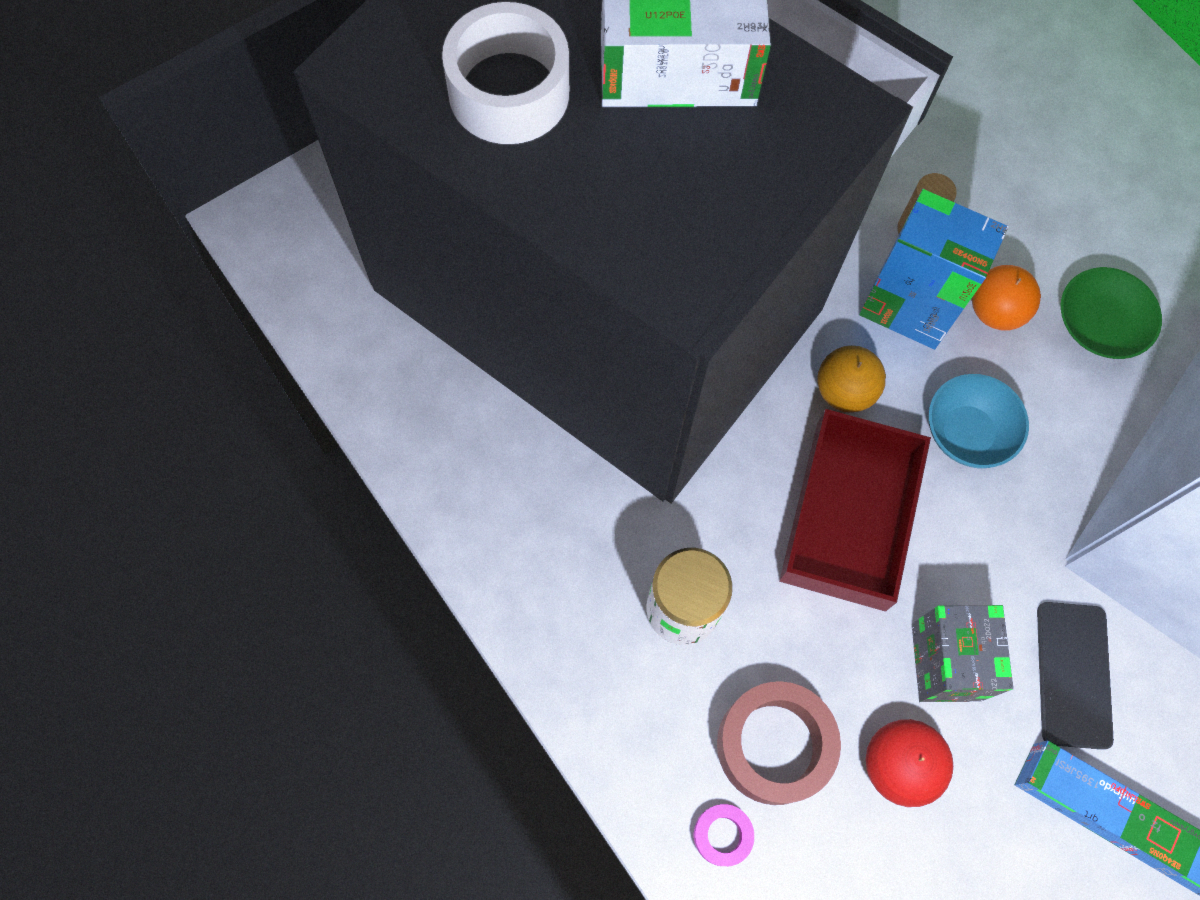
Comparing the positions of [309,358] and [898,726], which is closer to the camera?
[898,726]

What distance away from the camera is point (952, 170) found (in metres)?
1.357

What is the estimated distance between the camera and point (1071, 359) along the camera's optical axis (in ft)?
4.206

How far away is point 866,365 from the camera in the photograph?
1205mm

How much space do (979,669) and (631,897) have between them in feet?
3.216

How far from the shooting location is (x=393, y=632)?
199.1 cm

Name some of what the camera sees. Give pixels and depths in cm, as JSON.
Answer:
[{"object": "tray", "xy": [856, 510], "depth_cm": 121.8}]

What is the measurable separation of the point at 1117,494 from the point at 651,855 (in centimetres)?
58.7

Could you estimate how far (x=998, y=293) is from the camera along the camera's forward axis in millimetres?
1240

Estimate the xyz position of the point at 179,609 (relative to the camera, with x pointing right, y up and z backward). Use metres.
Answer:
(-0.715, -0.271, -1.997)

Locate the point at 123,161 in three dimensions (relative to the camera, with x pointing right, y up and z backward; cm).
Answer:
(-92.6, 56.0, -228.0)

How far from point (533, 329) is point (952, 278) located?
0.420 metres

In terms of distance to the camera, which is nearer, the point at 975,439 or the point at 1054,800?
the point at 1054,800

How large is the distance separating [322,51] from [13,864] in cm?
151.1

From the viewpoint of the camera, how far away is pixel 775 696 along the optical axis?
3.641ft

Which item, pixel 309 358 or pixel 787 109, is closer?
pixel 787 109

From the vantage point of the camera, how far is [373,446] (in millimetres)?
1235

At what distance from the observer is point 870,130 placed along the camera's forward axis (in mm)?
936
